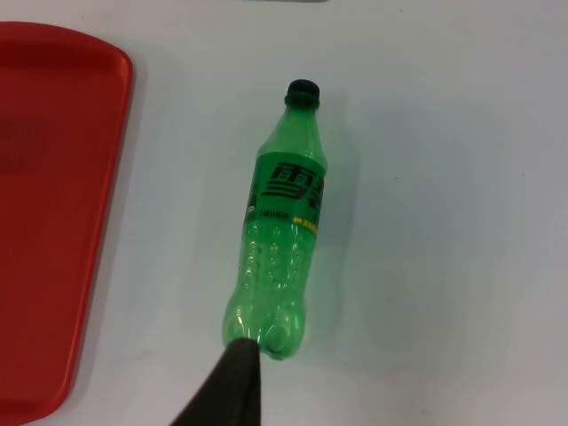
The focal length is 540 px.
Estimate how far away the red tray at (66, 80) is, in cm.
51.4
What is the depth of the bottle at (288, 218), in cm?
42.8
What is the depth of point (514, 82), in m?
0.514
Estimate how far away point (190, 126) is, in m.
0.522
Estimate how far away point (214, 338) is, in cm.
44.5
